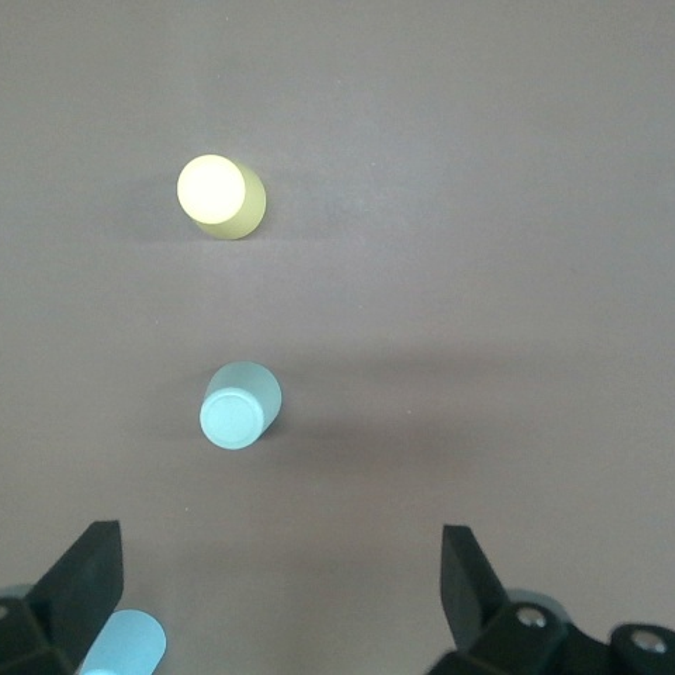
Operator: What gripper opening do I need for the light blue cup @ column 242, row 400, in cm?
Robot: 6.5
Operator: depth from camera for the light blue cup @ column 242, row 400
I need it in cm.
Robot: 47.2
